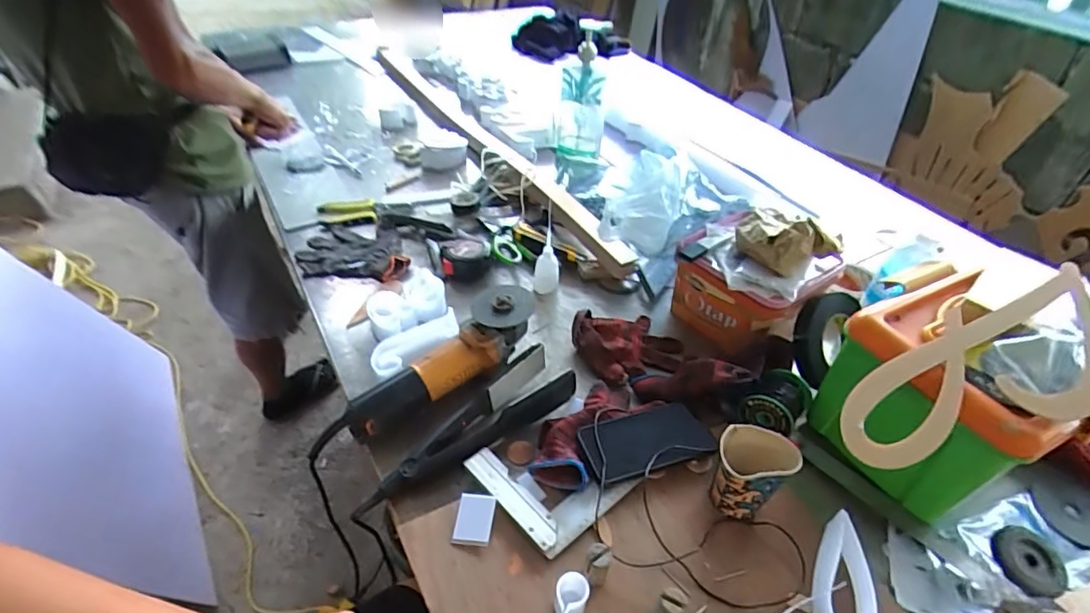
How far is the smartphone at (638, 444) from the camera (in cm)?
64.6
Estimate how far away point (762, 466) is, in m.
0.557
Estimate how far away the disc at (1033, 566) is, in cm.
60.2
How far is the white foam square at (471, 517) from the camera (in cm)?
58.2
